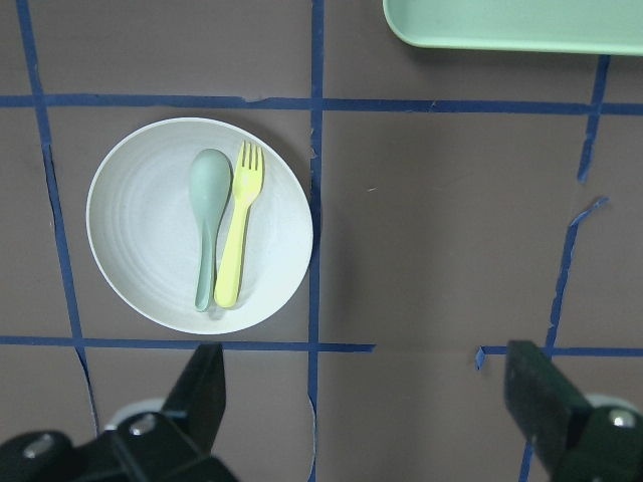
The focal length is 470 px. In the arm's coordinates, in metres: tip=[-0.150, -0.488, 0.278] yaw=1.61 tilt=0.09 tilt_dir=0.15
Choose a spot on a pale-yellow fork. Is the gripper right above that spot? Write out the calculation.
Pale-yellow fork: pixel (236, 235)
Where the gripper would land: (345, 191)
Error right in the image ≈ -0.099 m
Error up in the image ≈ -0.035 m
Image right, in the arm's axes = (cos(yaw), sin(yaw)) = (cos(1.61), sin(1.61)) = (-0.039, 0.999)
Image up, in the arm's axes = (-sin(yaw), cos(yaw)) = (-0.999, -0.039)
Move = error right · image right + error up · image up = -0.099 · (-0.039, 0.999) + (-0.035) · (-0.999, -0.039) = (0.039, -0.098) m
Target = tip + move = (-0.150, -0.488) + (0.039, -0.098) = (-0.111, -0.586) m
Distance to move = √(0.039² + (-0.098)²) = 0.105 m
Lined up (within 0.02 m)? 0.105 ≥ 0.02, so no
